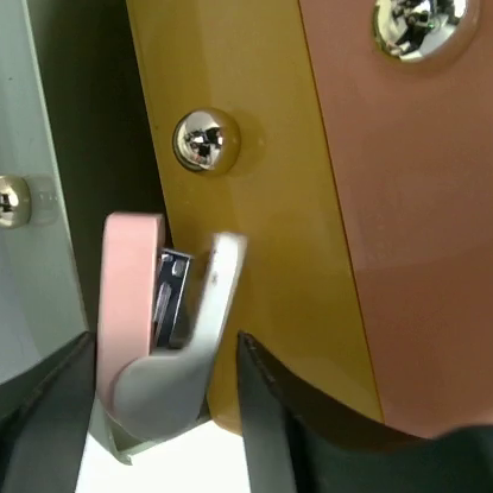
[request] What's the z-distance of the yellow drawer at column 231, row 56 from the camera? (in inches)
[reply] 6.0 inches
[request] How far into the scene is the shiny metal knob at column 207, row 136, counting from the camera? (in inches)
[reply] 6.0 inches
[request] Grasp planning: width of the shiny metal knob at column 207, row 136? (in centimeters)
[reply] 2.2 centimeters
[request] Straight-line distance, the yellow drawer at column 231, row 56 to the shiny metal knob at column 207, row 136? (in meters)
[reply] 0.028 meters
